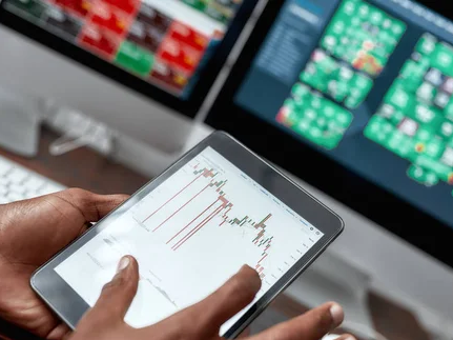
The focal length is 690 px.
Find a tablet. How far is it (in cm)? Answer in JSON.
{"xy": [196, 238], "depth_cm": 59.9}
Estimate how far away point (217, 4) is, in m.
0.759
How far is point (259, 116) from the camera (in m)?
0.801
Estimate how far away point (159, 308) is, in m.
0.568
